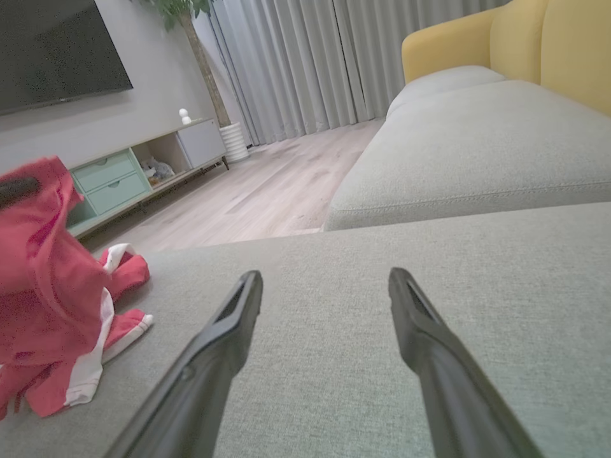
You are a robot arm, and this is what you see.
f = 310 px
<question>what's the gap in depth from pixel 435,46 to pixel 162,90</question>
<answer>60.3 cm</answer>
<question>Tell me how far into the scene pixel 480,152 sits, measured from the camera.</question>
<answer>53.1 cm</answer>
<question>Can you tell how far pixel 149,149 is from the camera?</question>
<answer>269.4 cm</answer>
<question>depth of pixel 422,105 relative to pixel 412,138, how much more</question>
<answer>38.7 cm</answer>
